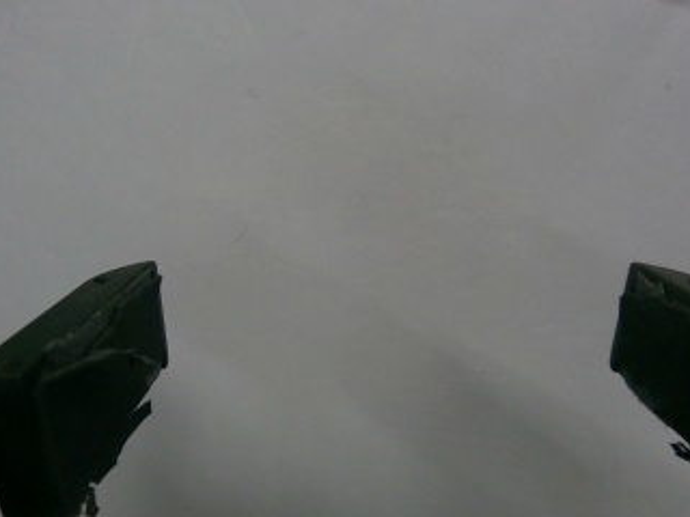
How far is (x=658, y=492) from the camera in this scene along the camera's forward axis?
0.125 m

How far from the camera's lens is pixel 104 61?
196 millimetres

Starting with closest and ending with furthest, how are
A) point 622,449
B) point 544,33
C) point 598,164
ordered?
point 622,449
point 598,164
point 544,33

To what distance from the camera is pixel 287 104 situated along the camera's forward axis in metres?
0.181

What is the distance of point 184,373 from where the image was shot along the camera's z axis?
0.144 meters

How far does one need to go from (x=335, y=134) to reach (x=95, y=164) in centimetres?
9.1

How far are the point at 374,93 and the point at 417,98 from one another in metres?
0.017

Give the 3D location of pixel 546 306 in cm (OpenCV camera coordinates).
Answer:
(6.2, 1.5, 14.5)

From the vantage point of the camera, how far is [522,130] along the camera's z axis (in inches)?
6.68

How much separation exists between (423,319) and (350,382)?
0.097 feet

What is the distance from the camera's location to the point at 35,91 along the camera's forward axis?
0.193 meters

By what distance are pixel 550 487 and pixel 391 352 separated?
5.6cm

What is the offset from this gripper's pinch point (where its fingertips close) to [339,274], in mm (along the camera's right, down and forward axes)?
(-10, -1, 41)

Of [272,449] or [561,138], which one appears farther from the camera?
[561,138]

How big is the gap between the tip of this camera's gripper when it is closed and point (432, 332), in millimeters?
41

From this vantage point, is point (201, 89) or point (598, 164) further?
point (201, 89)

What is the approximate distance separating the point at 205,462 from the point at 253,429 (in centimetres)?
1.6

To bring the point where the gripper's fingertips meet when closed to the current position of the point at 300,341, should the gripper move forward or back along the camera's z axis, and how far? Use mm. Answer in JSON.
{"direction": "forward", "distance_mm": 33}

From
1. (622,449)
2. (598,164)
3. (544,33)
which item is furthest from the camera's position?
(544,33)

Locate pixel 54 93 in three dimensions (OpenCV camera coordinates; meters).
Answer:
(-0.120, -0.068, 0.192)

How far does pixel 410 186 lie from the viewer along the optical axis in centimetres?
16.4

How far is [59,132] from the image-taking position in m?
0.183

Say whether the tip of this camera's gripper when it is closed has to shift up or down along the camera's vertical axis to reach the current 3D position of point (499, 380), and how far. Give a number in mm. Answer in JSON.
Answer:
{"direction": "down", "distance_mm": 29}

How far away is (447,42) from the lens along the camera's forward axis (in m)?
0.187

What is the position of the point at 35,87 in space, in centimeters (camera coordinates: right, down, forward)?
(-12.9, -7.2, 19.4)

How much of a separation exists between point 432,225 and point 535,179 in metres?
0.040

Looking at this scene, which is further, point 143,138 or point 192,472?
point 143,138
